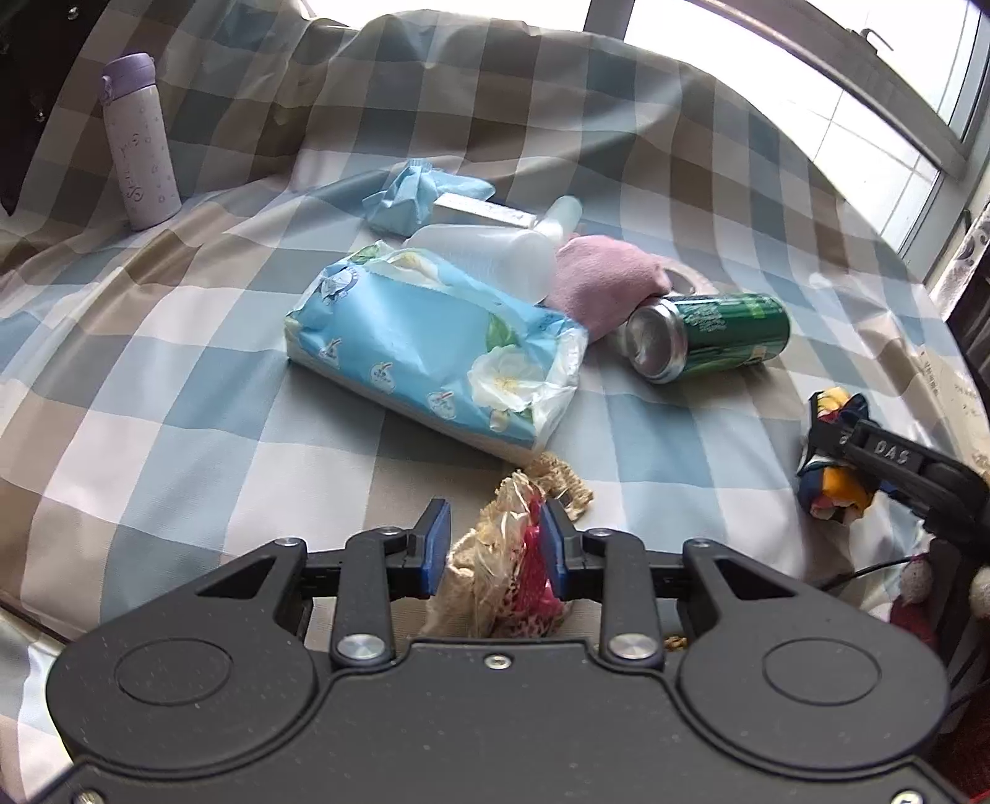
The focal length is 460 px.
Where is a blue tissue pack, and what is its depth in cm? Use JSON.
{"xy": [396, 325], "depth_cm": 21.0}
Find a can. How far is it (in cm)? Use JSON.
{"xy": [675, 336], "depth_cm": 25.7}
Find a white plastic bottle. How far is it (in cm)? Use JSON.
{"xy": [513, 261], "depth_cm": 23.7}
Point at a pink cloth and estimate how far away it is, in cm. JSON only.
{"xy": [603, 277], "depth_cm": 27.4}
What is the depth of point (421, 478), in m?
0.21
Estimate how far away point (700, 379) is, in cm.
30.0
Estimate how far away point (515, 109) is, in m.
0.44
